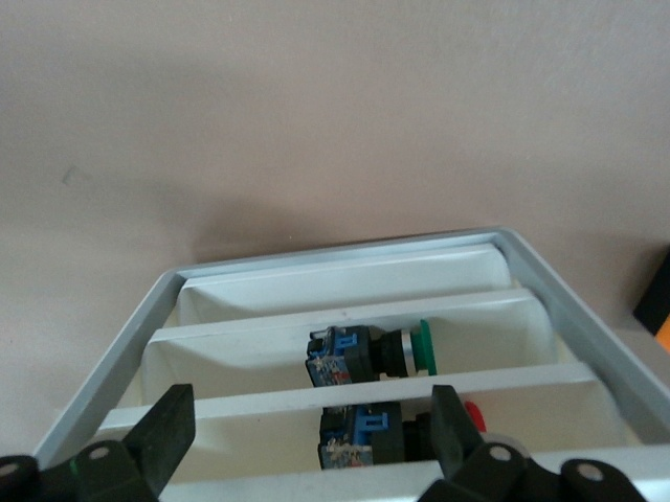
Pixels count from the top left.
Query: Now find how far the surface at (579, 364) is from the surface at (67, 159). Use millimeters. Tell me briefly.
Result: Straight-line distance, the surface at (67, 159) to the surface at (579, 364): 369mm.
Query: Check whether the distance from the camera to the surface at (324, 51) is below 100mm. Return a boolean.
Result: False
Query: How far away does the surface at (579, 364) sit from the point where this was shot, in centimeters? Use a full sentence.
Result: The range from the camera to the surface at (579, 364) is 20.1cm.
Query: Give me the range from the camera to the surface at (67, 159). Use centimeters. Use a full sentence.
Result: Seen from the camera, the surface at (67, 159) lies at a depth of 30.9cm.
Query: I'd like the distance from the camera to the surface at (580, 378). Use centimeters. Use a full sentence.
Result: The distance from the camera to the surface at (580, 378) is 19.3cm.
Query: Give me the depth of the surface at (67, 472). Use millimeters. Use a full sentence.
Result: Relative to the camera, the surface at (67, 472) sits at a depth of 102mm.
